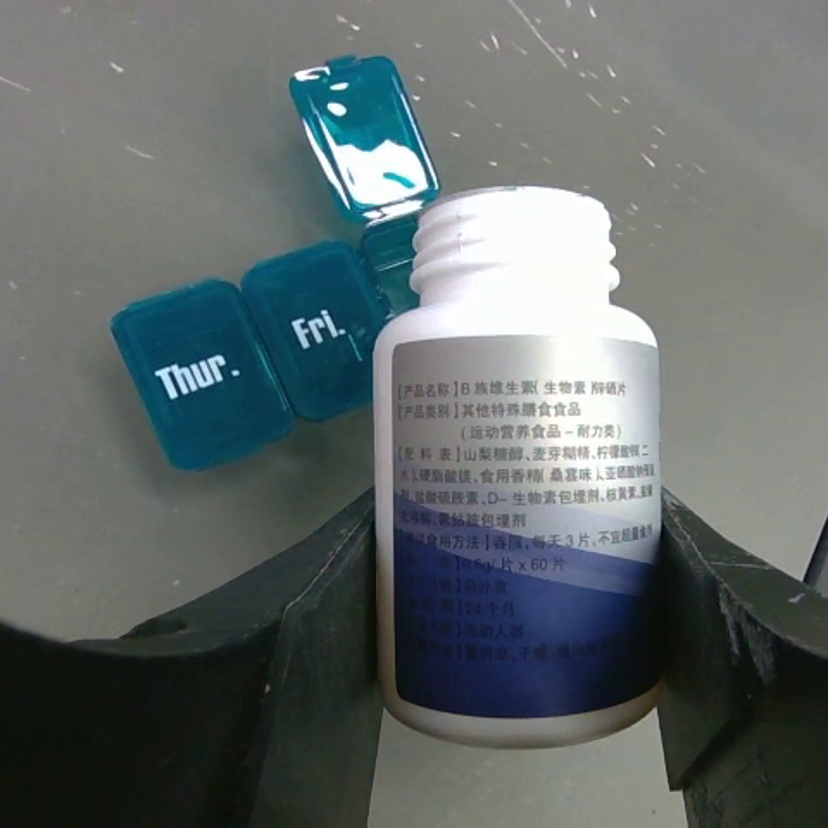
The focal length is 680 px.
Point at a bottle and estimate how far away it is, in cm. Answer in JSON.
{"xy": [516, 383], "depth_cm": 9.8}
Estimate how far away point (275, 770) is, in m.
0.070
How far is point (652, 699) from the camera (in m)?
0.107
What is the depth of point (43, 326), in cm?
16.3
